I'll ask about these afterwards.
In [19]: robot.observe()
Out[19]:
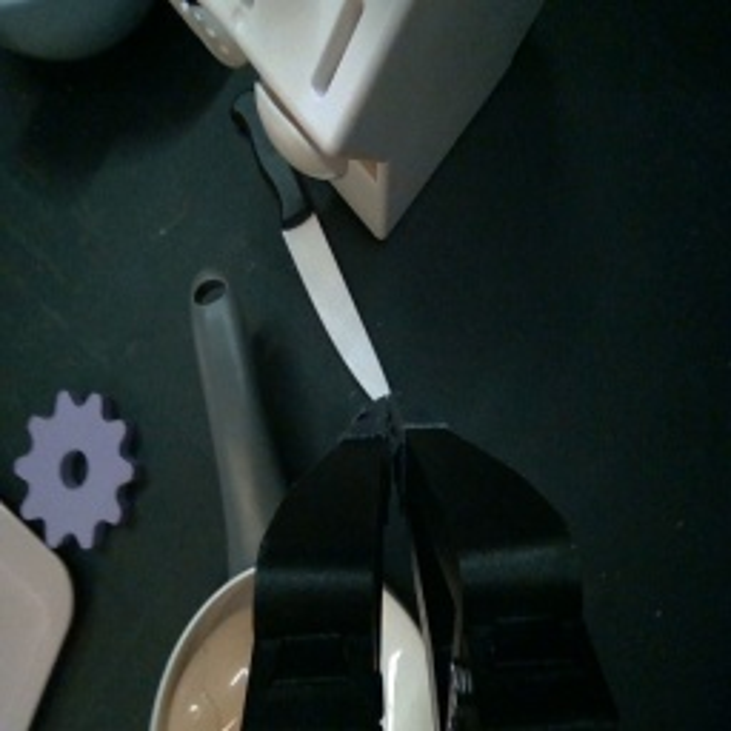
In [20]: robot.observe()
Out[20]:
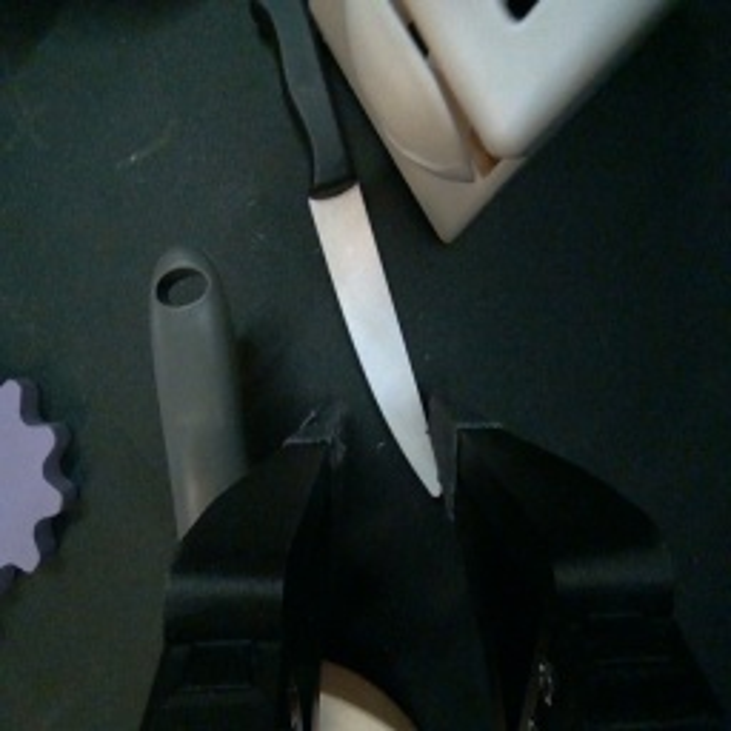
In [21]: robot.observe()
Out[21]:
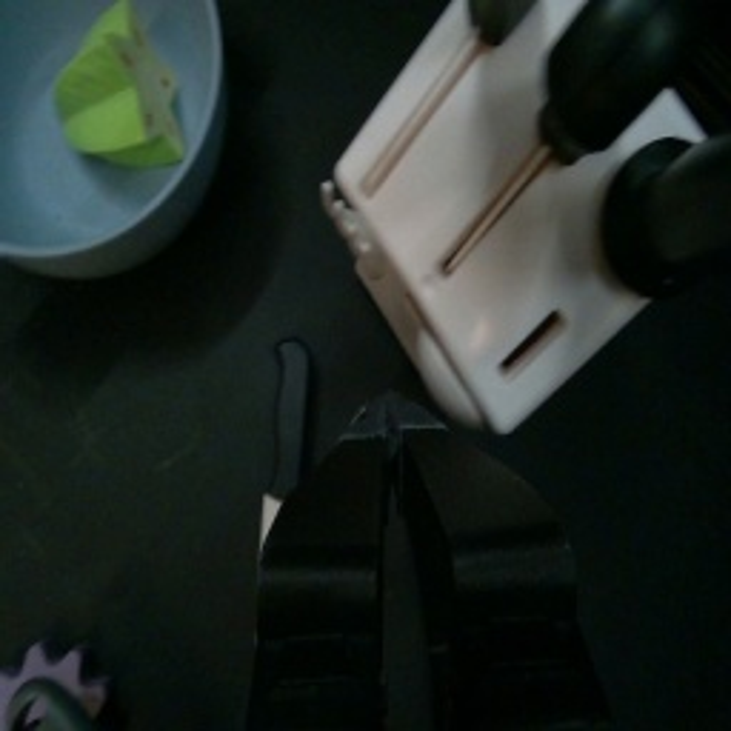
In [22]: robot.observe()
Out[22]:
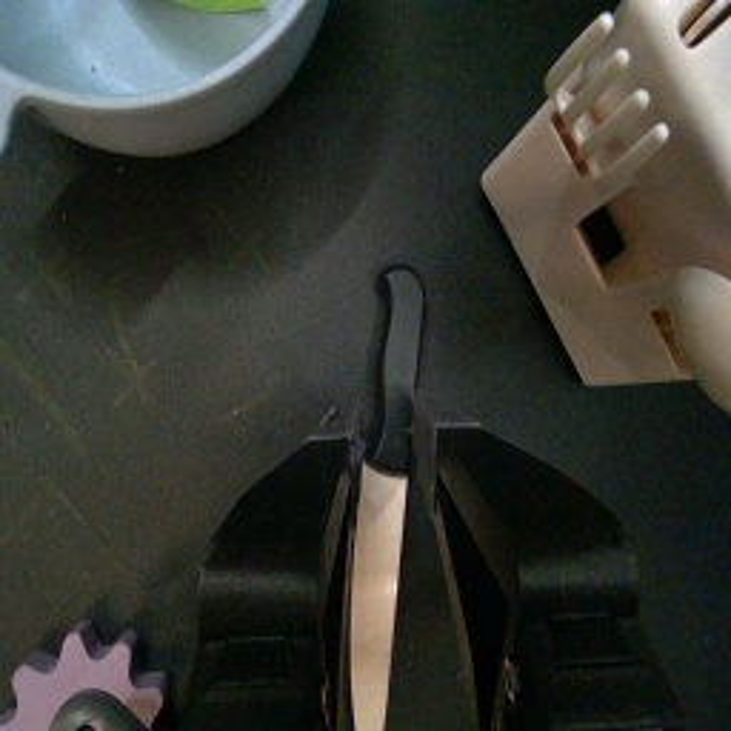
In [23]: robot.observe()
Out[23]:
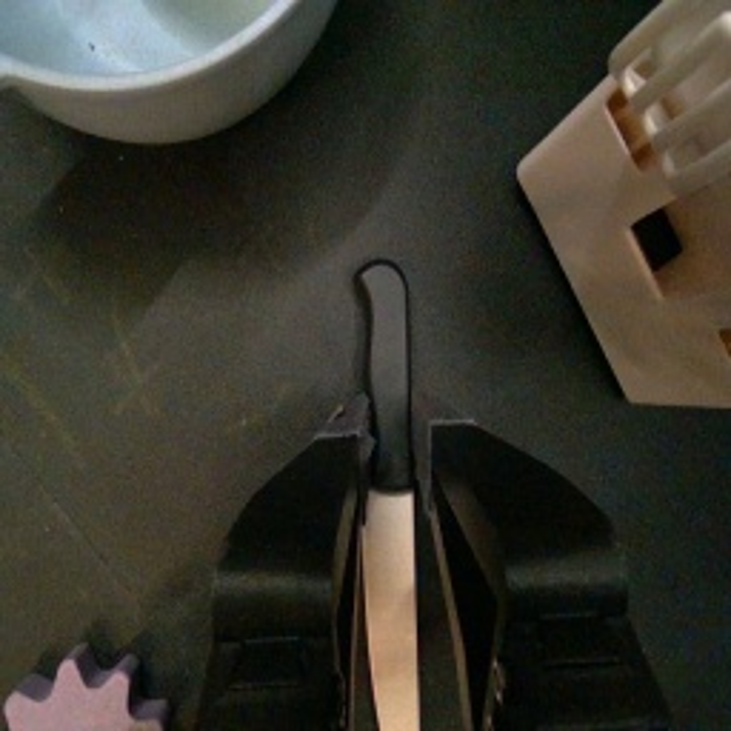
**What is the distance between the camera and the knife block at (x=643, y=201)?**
11.1 cm

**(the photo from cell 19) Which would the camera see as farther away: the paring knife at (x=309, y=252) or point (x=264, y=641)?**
The paring knife at (x=309, y=252)

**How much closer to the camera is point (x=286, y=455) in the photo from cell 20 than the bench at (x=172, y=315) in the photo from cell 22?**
4.6 cm

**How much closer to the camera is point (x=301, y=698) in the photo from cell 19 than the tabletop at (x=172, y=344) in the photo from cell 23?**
7.2 cm

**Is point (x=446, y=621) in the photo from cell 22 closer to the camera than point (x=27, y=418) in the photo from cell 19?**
Yes

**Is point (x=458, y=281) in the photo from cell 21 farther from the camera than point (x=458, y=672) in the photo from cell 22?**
No

